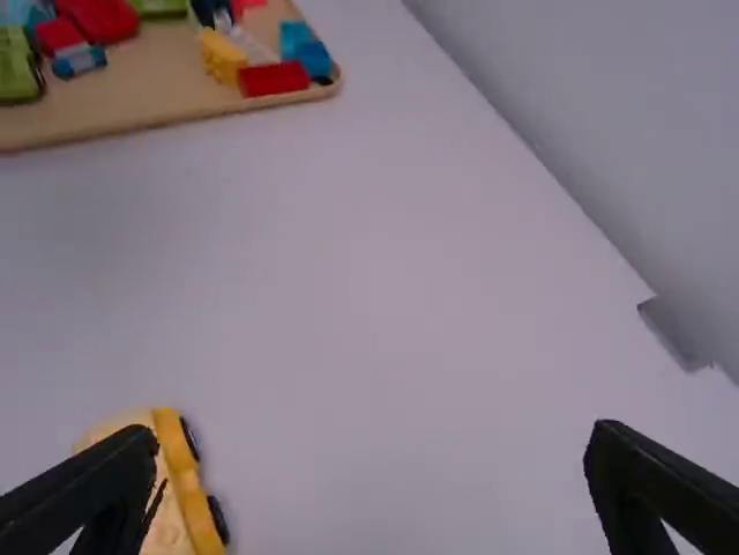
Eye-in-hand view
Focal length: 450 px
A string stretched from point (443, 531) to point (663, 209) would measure 32.4 cm.
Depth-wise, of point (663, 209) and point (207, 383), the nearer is point (207, 383).
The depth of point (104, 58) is 44.5 cm.
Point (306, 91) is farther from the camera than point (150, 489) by 36.2 cm.
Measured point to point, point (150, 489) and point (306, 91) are 43.2 cm apart.
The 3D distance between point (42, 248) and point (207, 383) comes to 16.8 cm.
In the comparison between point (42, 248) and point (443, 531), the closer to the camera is point (443, 531).
